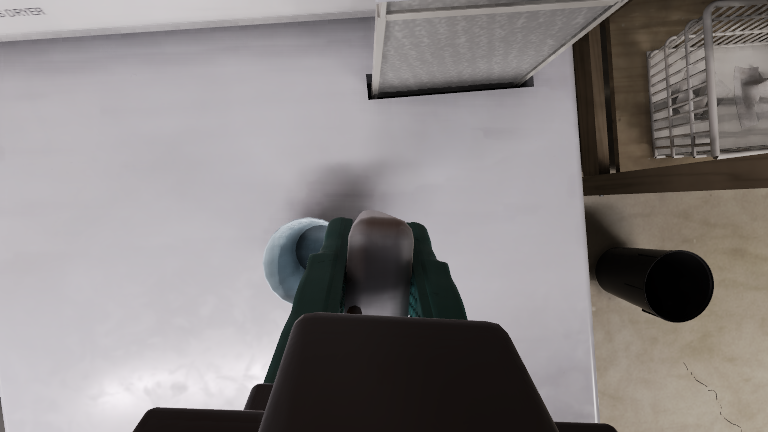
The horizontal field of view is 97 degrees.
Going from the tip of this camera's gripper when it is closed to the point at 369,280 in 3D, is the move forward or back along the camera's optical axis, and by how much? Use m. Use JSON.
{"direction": "back", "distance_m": 0.051}

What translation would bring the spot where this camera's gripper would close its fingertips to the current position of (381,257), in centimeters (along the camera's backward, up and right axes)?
(5.1, -0.5, 0.3)

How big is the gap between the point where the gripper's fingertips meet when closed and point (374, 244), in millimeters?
52

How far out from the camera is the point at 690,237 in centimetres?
139.8

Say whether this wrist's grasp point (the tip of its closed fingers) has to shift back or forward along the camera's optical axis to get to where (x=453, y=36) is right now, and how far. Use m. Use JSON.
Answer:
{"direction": "forward", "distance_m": 0.121}

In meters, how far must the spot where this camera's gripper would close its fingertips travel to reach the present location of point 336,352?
0.127

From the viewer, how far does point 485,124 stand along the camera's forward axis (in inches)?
16.08

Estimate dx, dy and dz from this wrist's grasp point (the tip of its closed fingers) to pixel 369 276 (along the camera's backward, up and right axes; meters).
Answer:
(0.051, -0.011, -0.002)

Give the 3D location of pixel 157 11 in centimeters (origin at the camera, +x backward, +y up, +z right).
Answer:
(-33.1, 19.8, -22.0)

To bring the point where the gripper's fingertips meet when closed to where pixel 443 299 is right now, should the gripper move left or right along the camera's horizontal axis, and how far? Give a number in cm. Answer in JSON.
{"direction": "right", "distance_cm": 2.2}

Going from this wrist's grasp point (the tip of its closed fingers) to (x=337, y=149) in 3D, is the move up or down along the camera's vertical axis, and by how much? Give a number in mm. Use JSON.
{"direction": "up", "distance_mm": 87}

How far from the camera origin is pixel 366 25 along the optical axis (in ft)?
1.303

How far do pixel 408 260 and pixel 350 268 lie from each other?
2.1 cm

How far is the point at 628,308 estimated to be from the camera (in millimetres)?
1393

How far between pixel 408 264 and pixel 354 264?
0.019 m

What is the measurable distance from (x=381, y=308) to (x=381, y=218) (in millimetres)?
31

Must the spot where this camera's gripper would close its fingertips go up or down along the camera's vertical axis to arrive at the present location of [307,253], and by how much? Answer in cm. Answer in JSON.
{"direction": "down", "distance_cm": 3.4}

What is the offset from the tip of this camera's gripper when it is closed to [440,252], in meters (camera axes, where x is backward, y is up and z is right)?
(-0.242, -0.034, 0.071)

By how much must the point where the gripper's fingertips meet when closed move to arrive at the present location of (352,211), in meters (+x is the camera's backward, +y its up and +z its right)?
(-0.235, 0.015, -0.034)

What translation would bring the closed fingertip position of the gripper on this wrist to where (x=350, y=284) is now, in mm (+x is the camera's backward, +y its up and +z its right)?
(48, -14, -8)
